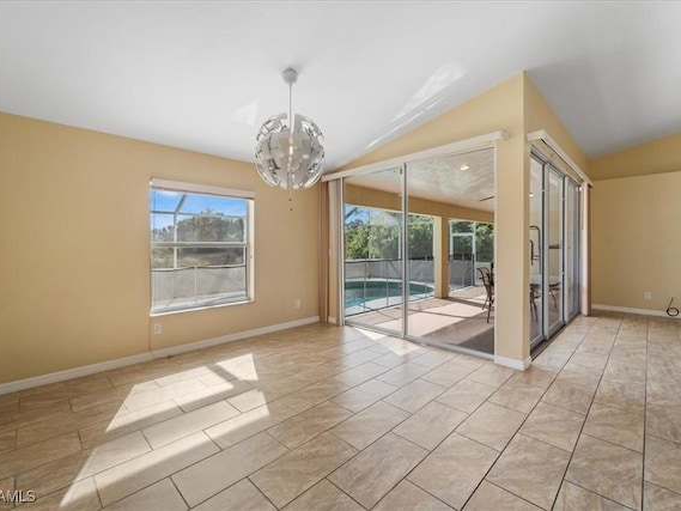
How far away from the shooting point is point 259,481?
1671 mm

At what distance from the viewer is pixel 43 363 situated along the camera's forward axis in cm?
284

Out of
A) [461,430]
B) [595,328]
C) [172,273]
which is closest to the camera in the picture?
[461,430]

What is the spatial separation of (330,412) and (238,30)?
2.81 m

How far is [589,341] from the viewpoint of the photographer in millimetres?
4106

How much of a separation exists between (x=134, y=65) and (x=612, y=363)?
521 cm

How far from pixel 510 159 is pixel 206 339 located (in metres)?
4.00

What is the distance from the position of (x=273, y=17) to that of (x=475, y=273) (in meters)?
4.03

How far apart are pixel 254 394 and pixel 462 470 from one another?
167 cm

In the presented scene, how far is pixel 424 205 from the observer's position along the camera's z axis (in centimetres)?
462

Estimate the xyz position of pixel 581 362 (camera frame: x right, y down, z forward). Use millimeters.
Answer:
(2553, 1133, 3394)

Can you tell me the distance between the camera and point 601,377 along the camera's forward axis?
3.00 m

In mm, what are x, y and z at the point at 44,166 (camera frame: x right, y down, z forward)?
(-2695, -806, 2831)

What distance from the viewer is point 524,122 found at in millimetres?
3117

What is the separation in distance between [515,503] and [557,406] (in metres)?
1.25

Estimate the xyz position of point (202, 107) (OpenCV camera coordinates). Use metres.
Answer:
(-1.32, -1.42, 2.99)

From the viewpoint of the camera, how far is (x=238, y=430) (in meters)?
2.14

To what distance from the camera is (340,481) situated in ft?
5.46

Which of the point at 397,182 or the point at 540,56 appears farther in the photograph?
the point at 397,182

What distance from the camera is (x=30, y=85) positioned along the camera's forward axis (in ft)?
7.91

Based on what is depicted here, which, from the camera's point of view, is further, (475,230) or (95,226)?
(475,230)

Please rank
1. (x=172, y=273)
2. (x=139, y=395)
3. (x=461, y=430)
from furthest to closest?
(x=172, y=273)
(x=139, y=395)
(x=461, y=430)
